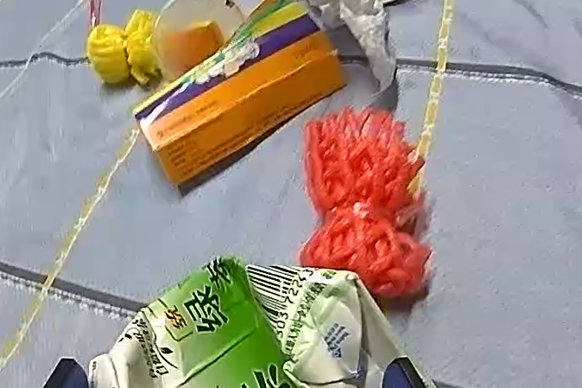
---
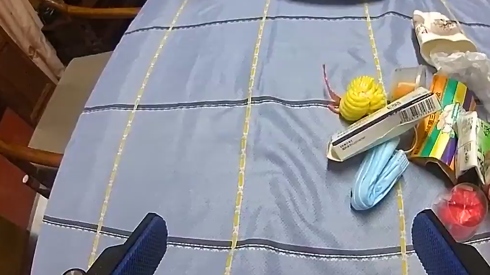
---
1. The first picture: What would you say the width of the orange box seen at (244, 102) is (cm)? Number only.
4.5
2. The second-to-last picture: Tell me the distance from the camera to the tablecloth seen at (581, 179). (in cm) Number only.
19.1
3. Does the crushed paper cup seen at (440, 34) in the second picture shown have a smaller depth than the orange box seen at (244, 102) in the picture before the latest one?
no
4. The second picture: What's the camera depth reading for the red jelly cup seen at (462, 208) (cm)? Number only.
22.6
